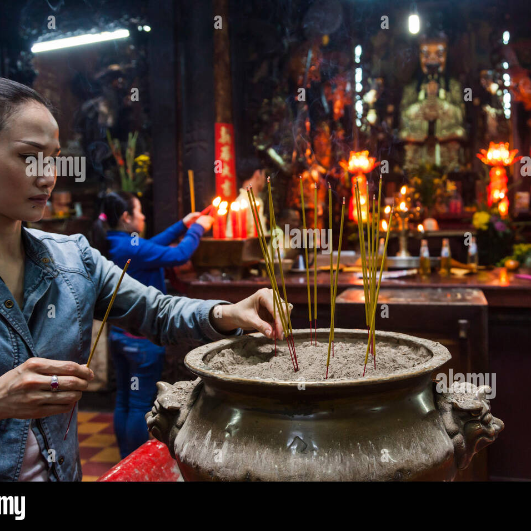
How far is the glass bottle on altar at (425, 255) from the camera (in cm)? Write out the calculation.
Endpoints: (425, 239), (425, 275)
Real span ≈ 26.2 cm
Span in the image = 275 - 239 = 36 px
Focal length ≈ 500 px
Distance = focal length × real span / span in the image = 500 × 26.2 / 36 = 363.9 cm
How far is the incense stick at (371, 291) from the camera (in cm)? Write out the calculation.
Endpoints: (380, 207), (364, 369)
Real span ≈ 35.5 cm
Span in the image = √((380 - 364)² + (369 - 207)²) = 163 px
Distance = focal length × real span / span in the image = 500 × 35.5 / 163 = 108.9 cm
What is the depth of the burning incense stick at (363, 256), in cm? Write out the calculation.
Endpoints: (357, 181), (372, 330)
Real span ≈ 30.2 cm
Span in the image = √((372 - 357)² + (330 - 181)²) = 150 px
Distance = focal length × real span / span in the image = 500 × 30.2 / 150 = 100.7 cm
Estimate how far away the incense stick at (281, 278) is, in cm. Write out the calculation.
Endpoints: (267, 179), (296, 371)
Real span ≈ 39.3 cm
Span in the image = √((296 - 267)² + (371 - 179)²) = 194 px
Distance = focal length × real span / span in the image = 500 × 39.3 / 194 = 101.3 cm
